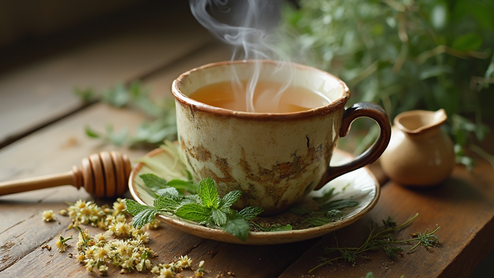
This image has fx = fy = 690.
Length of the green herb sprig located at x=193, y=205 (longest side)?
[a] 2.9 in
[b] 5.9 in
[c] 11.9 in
a
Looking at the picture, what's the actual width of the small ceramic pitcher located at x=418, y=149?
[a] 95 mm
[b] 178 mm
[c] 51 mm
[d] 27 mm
c
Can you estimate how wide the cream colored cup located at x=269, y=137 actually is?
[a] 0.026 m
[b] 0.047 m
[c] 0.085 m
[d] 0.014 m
c
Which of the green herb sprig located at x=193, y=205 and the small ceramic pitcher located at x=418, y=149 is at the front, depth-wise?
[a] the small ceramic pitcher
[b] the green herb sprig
b
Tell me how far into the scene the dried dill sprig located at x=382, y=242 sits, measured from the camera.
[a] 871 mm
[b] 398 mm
b
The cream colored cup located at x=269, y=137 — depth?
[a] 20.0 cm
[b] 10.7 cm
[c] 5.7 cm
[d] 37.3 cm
d
